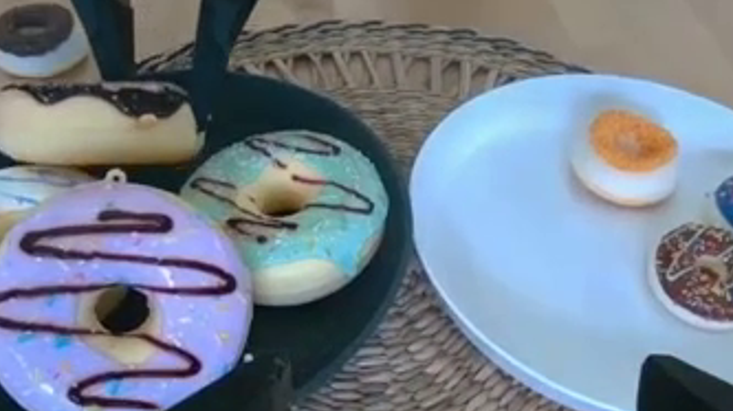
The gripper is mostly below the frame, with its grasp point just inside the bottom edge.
Say whether the small brown mini donut near <709, 280> is less than 110 millimeters from the pincer tips. Return a boolean.
False
am i left of the orange mini donut near <628, 150>
Return a boolean.
True
how far to the white plate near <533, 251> from the fingertips
Reply in plain English.
207 millimeters.
How much further along its pointing direction must the tool tip go to reach the level of the orange mini donut near <628, 150>? Reply in plain English.
The orange mini donut near <628, 150>: 231 millimeters.
